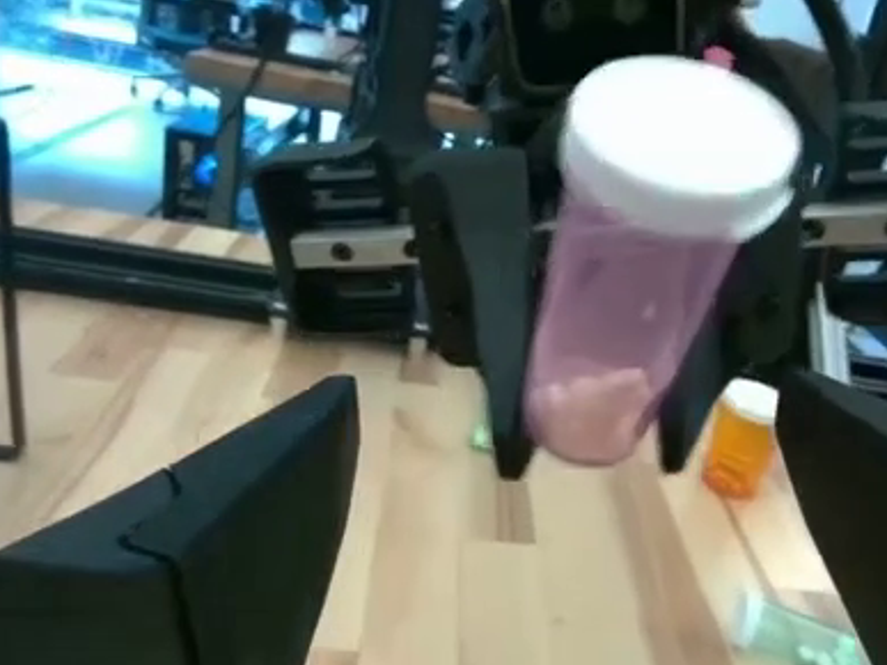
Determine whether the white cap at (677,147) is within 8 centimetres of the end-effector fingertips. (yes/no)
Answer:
yes
